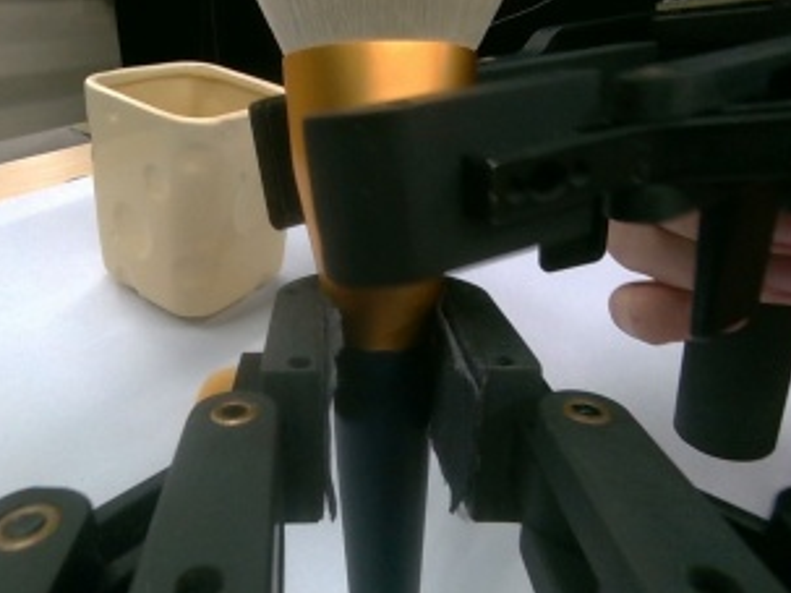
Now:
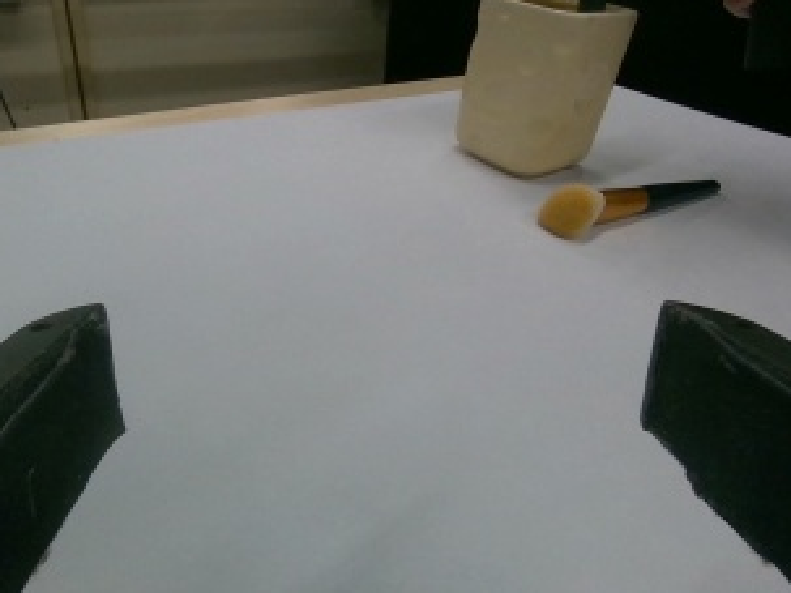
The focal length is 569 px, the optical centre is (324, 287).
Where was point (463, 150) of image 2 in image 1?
[119, 283]
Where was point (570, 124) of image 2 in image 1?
[237, 250]
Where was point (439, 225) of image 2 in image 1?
[32, 468]
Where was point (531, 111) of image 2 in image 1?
[176, 244]
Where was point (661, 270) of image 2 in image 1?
hidden
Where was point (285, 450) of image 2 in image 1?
out of view
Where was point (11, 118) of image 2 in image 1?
out of view
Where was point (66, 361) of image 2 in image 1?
on the gripper
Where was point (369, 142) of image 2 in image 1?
out of view
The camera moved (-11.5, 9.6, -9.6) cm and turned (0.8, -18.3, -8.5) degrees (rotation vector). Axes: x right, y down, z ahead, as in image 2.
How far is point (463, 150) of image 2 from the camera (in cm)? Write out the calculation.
Match in image 1: (119, 283)
Lens distortion: small
Without the rotation = (119, 283) rotated by (-0.8, 18.3, 8.5) degrees = (310, 276)
Parallax in x = 310 - 463 = -153 px
Pixels from centre = 310 - 324 = -14 px
Depth = (focal length · move right - pixels from centre · move ahead) / parallax = (569 · (-11.5) - (-14) · (-9.6)) / (-153) = (-6543.5 - 134.4) / (-153) = -6677.9 / (-153) = 43.6 cm
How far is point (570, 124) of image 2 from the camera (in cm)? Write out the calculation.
Match in image 1: (237, 250)
Lens distortion: small
Without the rotation = (237, 250) rotated by (-0.8, 18.3, 8.5) degrees = (426, 259)
Parallax in x = 426 - 570 = -144 px
Pixels from centre = 426 - 324 = 102 px
Depth = (focal length · move right - pixels from centre · move ahead) / parallax = (569 · (-11.5) - 102 · (-9.6)) / (-144) = (-6543.5 - (-979.2)) / (-144) = -5564.3 / (-144) = 38.6 cm
